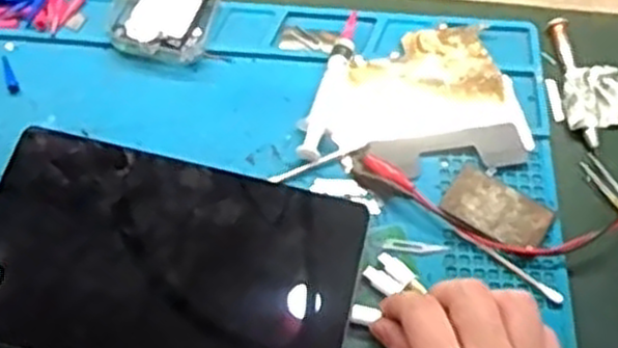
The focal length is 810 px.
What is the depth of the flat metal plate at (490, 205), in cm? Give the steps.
Edges: (449, 185), (543, 238)
Real size ≈ 6.4 cm
Size in the image = √((543 − 449)² + (238 − 185)²) = 108 px
Distance from the camera = focal length × real size / size in the image = 810 × 6.4 / 108 = 48.0 cm
